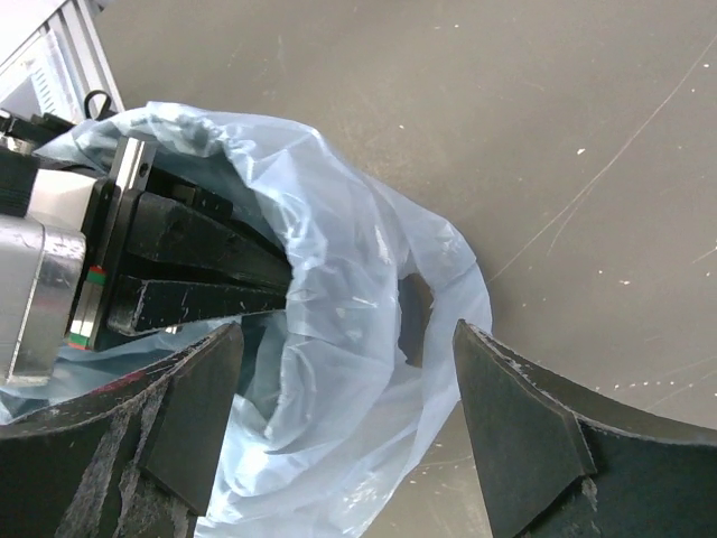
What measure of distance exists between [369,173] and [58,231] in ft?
1.119

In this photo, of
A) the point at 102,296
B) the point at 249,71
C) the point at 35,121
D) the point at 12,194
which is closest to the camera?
the point at 12,194

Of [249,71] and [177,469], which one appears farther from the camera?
[249,71]

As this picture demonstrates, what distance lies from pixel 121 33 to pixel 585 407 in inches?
27.73

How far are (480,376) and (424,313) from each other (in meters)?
0.276

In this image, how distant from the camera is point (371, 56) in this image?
0.442 metres

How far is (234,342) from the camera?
0.138m

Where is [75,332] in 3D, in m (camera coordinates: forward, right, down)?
(0.154, -0.100, 0.021)

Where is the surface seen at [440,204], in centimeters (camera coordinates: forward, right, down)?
(40.1, 7.5, -6.2)

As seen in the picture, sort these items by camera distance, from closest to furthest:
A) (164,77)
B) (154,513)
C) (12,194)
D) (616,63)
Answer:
(154,513) < (12,194) < (616,63) < (164,77)

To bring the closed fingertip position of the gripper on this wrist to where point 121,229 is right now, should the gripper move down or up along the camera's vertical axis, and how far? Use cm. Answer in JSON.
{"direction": "up", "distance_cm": 3.5}

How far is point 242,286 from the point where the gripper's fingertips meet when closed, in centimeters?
7.3

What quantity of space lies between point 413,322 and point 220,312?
0.762ft

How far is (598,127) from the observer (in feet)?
1.181

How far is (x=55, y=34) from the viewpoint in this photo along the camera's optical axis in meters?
0.624

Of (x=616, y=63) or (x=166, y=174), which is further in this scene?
(x=616, y=63)

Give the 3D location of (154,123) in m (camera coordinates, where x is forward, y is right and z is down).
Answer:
(0.190, -0.089, -0.065)

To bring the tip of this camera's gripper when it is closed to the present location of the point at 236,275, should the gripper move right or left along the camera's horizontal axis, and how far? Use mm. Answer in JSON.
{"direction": "left", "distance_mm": 50}

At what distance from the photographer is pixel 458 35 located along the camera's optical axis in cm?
41.1

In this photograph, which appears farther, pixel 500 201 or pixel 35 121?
pixel 35 121

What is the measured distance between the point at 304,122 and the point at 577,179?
0.271 meters

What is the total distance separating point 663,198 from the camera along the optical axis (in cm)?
33.8

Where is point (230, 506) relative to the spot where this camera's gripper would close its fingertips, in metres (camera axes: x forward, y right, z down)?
(0.025, -0.048, 0.073)

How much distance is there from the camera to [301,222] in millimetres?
170

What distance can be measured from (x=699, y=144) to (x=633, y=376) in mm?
185

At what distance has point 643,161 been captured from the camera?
346 mm

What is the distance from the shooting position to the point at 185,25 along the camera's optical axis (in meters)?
0.539
